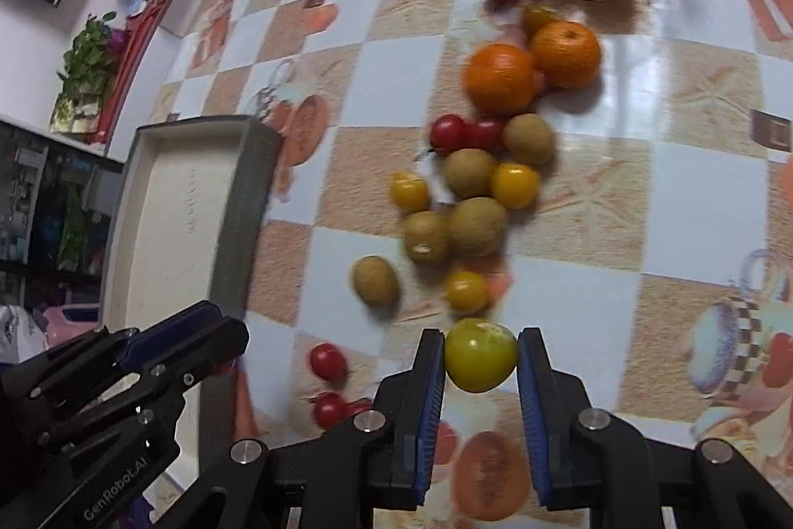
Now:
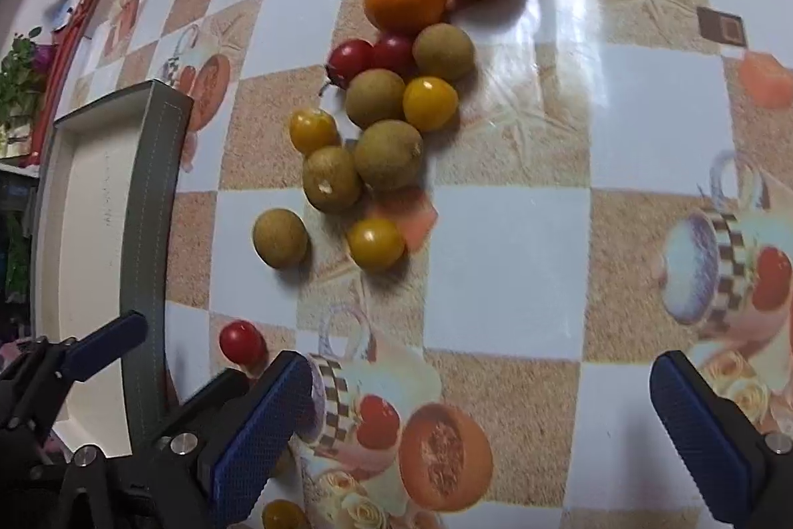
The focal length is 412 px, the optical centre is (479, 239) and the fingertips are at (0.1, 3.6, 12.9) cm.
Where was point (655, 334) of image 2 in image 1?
[676, 397]
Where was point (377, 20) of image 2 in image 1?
[472, 100]
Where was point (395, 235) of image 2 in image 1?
[478, 293]
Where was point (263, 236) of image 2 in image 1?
[362, 279]
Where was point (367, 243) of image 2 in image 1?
[454, 295]
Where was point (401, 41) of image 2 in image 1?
[493, 123]
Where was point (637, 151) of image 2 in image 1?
[683, 245]
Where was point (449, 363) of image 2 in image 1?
[506, 401]
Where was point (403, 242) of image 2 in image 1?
[485, 299]
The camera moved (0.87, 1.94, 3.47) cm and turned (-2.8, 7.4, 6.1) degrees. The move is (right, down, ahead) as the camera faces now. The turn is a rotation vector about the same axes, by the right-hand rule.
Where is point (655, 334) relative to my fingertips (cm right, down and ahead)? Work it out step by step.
Match in image 1: (676, 397)
Lens distortion: too large to triangulate
Depth by eye ≈ 14.4 cm
Right of the camera ≈ 6.7 cm
Down from the camera ≈ 3.6 cm
From the fingertips = (right, down, depth) − fingertips = (6.7, 3.6, 14.4) − (0.1, 3.6, 12.9) = (6.6, 0.0, 1.5) cm
Between the fingers? no
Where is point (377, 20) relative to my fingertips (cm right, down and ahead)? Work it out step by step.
Match in image 1: (472, 100)
Lens distortion: too large to triangulate
Depth by eye ≈ 15.9 cm
Right of the camera ≈ -4.5 cm
Down from the camera ≈ -9.7 cm
From the fingertips = (right, down, depth) − fingertips = (-4.5, -9.7, 15.9) − (0.1, 3.6, 12.9) = (-4.6, -13.3, 3.0) cm
Between the fingers? no
